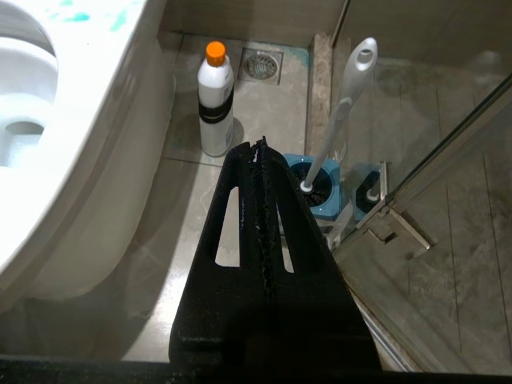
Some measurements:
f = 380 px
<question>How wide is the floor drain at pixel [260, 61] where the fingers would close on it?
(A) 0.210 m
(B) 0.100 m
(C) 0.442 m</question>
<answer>(B) 0.100 m</answer>
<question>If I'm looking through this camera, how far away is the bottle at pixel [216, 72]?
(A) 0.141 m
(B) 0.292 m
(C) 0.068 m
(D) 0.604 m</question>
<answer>(D) 0.604 m</answer>
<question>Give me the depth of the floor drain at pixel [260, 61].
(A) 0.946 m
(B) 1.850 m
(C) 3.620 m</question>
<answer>(A) 0.946 m</answer>
